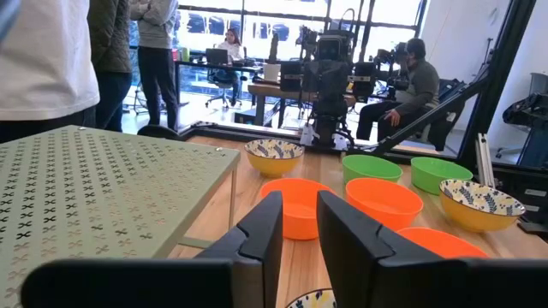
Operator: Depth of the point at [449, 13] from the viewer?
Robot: 3.136 metres
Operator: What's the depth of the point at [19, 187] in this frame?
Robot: 0.197 metres
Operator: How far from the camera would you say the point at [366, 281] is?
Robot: 0.062 metres
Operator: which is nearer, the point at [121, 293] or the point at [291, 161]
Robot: the point at [121, 293]
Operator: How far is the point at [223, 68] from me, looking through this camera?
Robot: 4.001 metres
